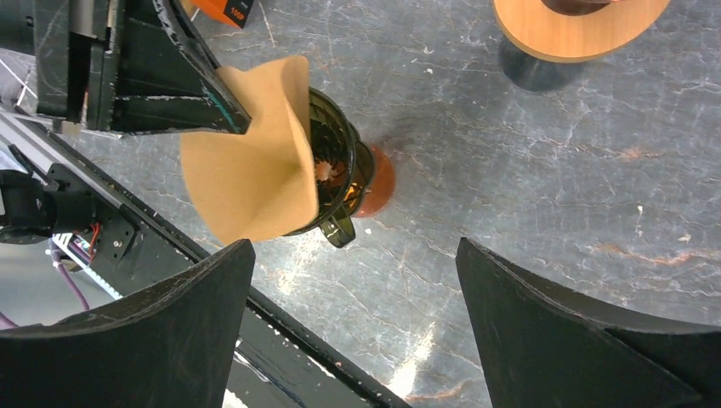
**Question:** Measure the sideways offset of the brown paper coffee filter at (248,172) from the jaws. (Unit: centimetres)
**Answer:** 6.8 cm to the left

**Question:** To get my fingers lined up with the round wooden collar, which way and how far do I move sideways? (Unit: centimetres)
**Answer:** 15.2 cm to the right

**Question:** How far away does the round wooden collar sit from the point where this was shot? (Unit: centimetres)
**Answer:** 26.5 cm

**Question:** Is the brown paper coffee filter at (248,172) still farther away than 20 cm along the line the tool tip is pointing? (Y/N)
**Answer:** N

